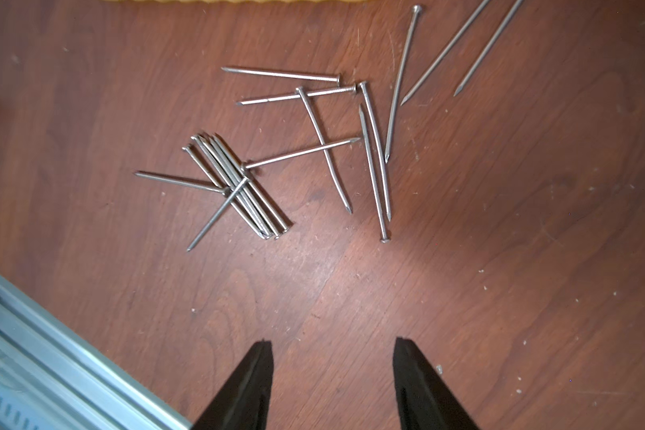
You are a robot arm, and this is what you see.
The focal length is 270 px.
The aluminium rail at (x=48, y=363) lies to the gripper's left.
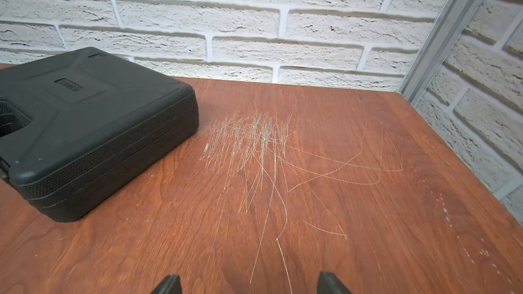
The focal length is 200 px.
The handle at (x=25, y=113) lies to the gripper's left.
